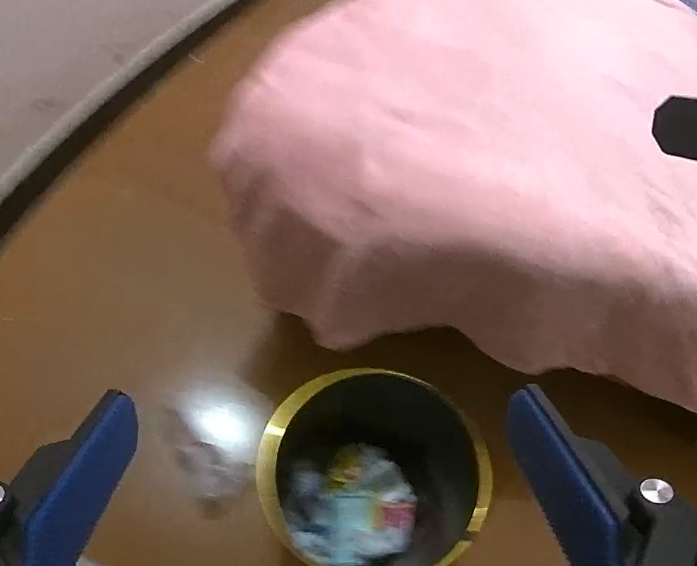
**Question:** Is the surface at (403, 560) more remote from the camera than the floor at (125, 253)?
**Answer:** Nope

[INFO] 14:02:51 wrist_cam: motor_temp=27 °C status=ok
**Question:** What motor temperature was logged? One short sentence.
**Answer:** The logged motor temperature was 27 °C.

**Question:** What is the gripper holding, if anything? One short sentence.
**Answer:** The gripper isn't holding anything.

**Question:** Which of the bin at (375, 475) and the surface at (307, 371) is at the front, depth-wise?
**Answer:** The bin at (375, 475)

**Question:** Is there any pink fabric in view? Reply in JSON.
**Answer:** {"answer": "yes"}

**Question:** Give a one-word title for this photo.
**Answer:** Bedroom

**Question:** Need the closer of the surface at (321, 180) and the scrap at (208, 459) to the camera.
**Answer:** The surface at (321, 180)

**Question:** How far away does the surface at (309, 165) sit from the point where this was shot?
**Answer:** Around 499 mm

